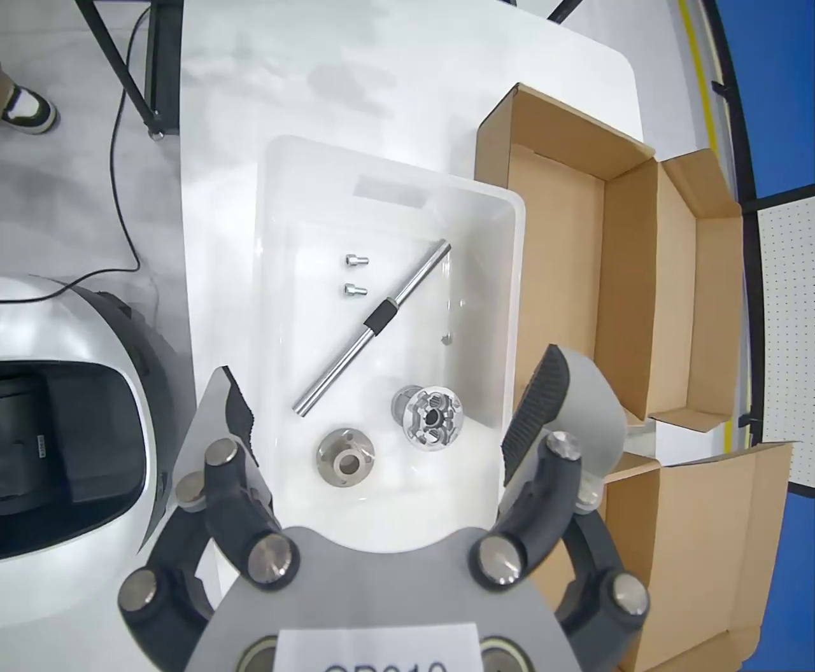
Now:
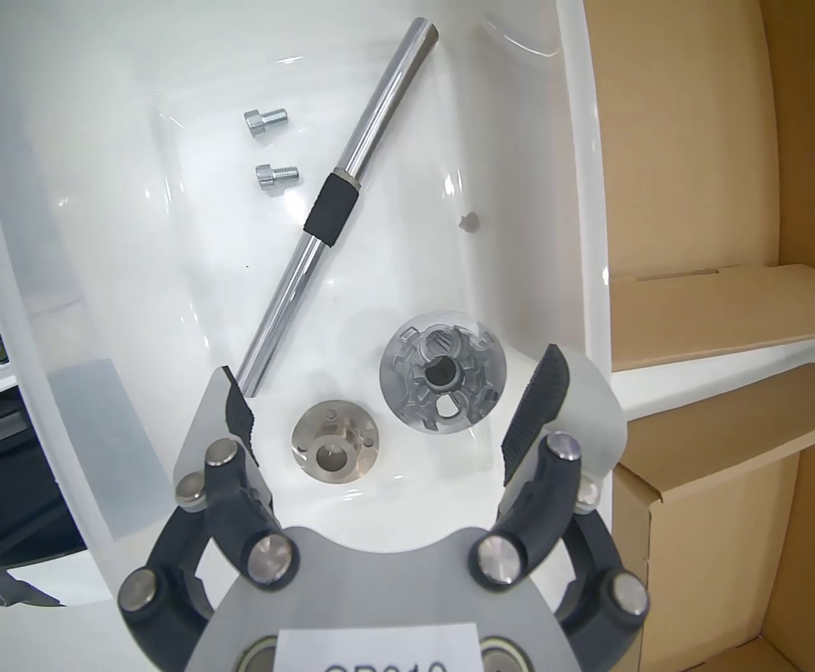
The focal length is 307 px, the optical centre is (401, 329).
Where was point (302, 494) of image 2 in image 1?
[308, 498]
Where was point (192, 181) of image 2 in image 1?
[302, 278]
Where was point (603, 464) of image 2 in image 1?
on the gripper
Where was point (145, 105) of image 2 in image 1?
[286, 227]
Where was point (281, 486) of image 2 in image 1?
[295, 490]
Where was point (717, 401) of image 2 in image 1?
hidden
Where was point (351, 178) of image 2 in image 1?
[396, 304]
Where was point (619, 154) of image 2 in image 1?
[519, 320]
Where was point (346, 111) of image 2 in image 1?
[397, 268]
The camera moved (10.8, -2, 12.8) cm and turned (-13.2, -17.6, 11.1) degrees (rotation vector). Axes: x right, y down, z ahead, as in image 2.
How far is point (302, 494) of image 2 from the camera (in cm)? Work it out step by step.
Match in image 1: (308, 498)
Lens distortion: small
Corrected for the turn = (308, 498) rotated by (13.2, 17.6, -11.1) degrees = (432, 416)
Shift in x = 432 − 302 = 130 px
Pixels from centre = 432 − 401 = 31 px
Depth = (focal length × move right − pixels from centre × move ahead) ÷ shift = (307 × 10.8 − 31 × 12.8) ÷ 130 = (3315.6 − 396.8) ÷ 130 = 2918.8 ÷ 130 = 22.5 cm
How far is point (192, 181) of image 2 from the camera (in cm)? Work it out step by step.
Match in image 1: (302, 278)
Lens distortion: too large to triangulate
Depth ≈ 18.1 cm
